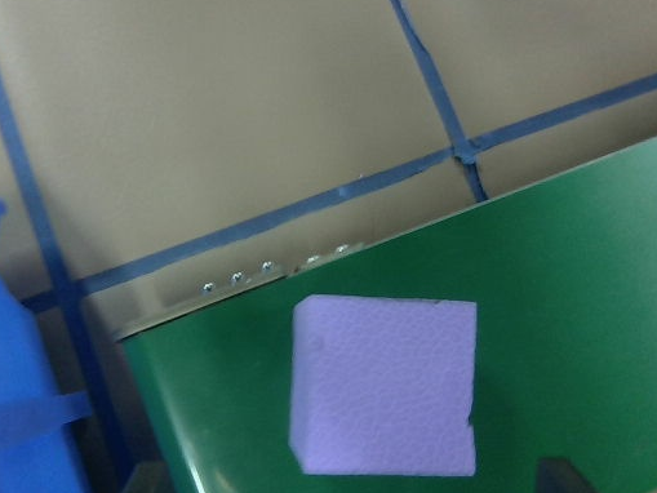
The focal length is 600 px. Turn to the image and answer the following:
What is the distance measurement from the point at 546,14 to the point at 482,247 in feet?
0.62

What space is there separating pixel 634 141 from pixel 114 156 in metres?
0.31

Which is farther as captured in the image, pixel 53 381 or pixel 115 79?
pixel 115 79

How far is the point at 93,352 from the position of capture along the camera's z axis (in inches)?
12.50

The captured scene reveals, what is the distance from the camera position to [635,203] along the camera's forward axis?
293 mm

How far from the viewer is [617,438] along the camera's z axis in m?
0.27

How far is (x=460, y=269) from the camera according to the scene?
0.28m

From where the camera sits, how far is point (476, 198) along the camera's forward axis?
14.06 inches

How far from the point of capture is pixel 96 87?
1.122ft

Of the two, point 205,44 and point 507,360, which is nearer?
point 507,360

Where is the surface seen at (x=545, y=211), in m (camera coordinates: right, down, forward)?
(0.102, -0.017, 0.287)

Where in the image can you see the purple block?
(387, 386)

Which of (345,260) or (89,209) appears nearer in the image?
(345,260)

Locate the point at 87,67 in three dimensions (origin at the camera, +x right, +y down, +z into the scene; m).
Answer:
(-0.140, -0.104, 0.343)

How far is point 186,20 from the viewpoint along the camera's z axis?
0.35 metres

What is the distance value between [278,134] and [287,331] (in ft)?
0.44

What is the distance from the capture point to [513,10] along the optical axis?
38.1 cm

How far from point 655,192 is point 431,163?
0.384 ft
